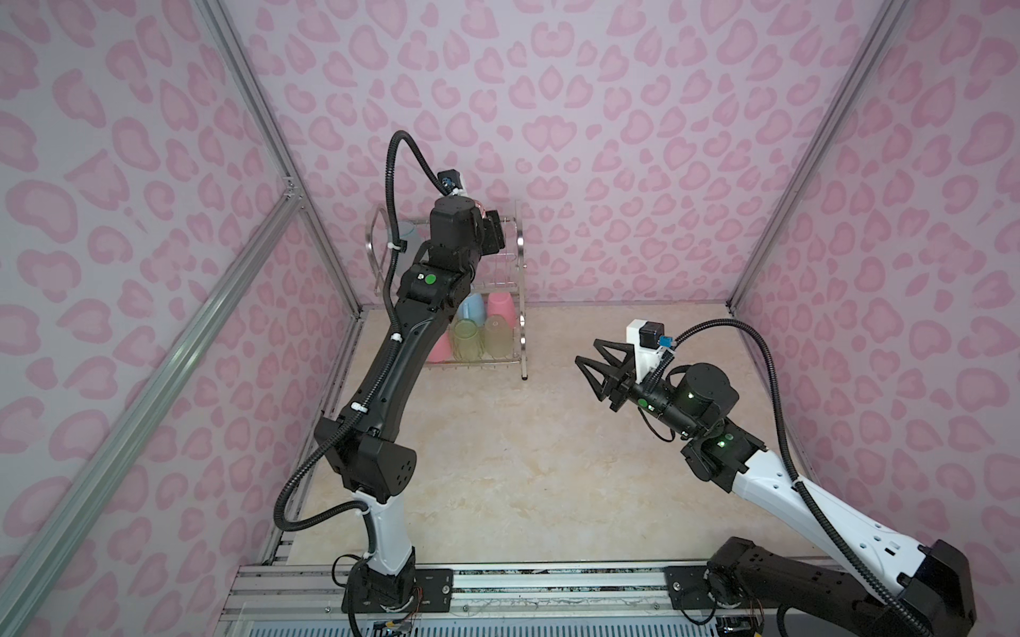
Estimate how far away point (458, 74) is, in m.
0.80
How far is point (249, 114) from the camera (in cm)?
80.3
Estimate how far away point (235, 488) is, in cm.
77.2
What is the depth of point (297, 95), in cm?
81.4
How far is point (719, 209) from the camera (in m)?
1.03
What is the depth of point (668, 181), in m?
0.97
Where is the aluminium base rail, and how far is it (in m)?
(515, 595), 0.751 m
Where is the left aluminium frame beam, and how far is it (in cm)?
(291, 199), 90.7 cm
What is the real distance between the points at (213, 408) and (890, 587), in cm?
100.1
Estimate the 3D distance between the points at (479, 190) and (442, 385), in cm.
50.4
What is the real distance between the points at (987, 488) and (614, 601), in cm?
61.0
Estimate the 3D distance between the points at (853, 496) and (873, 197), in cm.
61.3
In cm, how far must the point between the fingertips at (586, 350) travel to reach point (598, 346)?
2.8
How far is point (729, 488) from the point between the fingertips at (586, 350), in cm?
28.6
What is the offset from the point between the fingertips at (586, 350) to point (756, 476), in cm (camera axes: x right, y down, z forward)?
19.1, 15.6, -16.6
